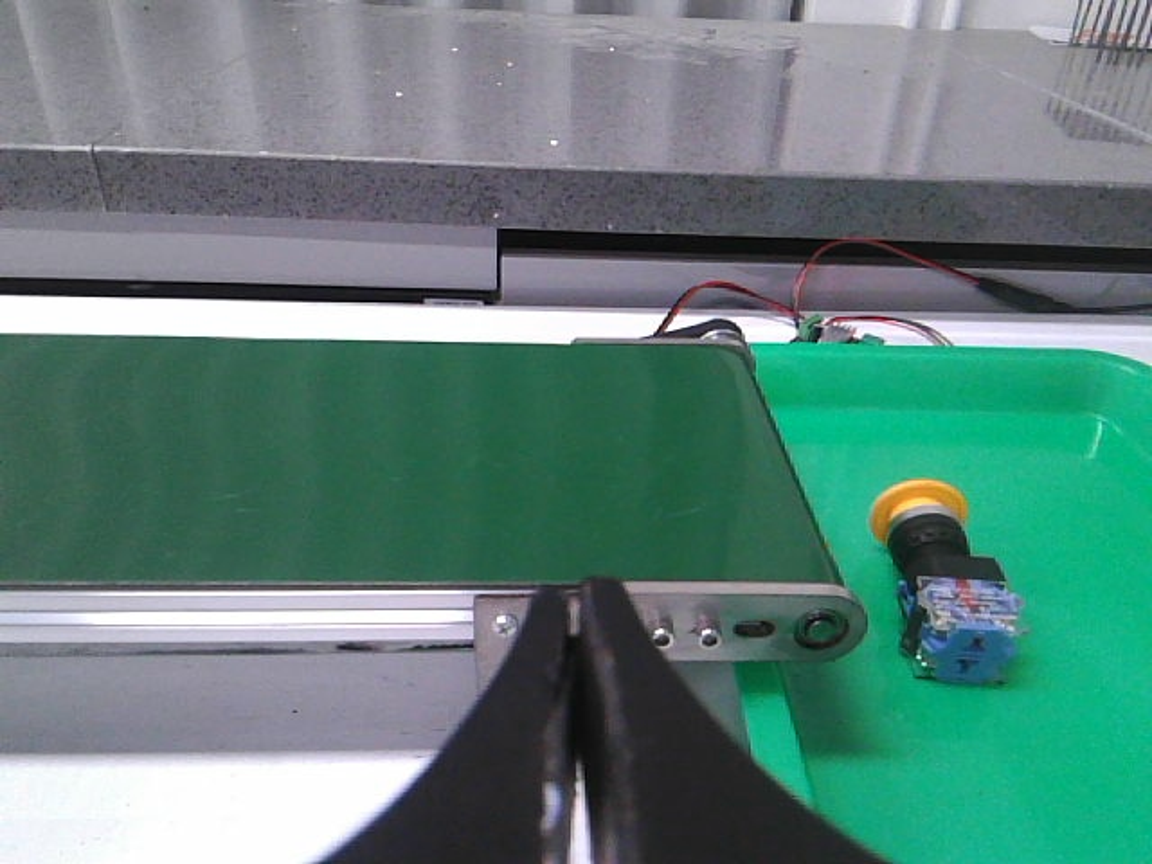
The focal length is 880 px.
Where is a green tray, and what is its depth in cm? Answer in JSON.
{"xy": [1080, 758], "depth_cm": 29.2}
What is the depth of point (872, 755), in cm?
29.1
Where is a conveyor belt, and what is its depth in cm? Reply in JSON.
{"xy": [380, 476], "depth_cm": 29.9}
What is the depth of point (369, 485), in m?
0.295
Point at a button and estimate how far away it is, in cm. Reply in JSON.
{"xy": [945, 573], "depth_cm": 32.4}
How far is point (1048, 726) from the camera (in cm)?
30.3
